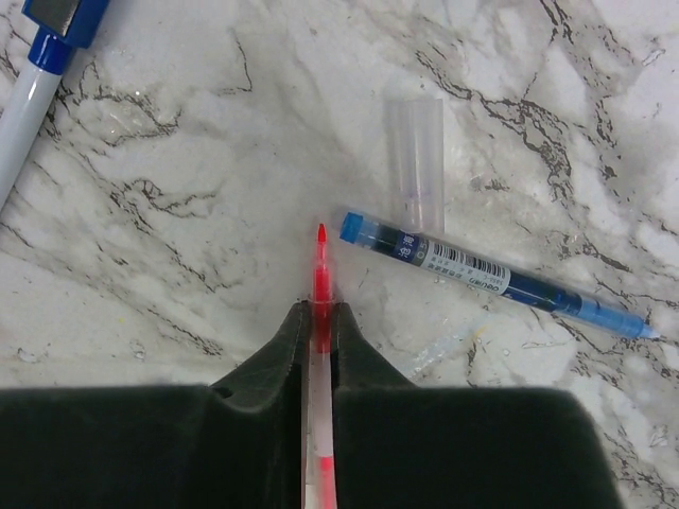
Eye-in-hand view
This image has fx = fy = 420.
Against the red pen seen at (326, 453), is the translucent pen cap seen at (414, 121) nearer to or farther from the camera? Reply closer or farther. Format: JSON
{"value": "farther"}
How does the blue pen seen at (422, 251) compare with the red pen seen at (326, 453) in distance from the camera? Answer closer or farther. Format: JSON
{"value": "farther"}
Is the translucent pen cap seen at (414, 121) under 39 mm wide? Format: JSON
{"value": true}
With respect to the picture, does the red pen seen at (326, 453) head down or up to reach the blue pen seen at (422, 251)? Format: JSON
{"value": "up"}
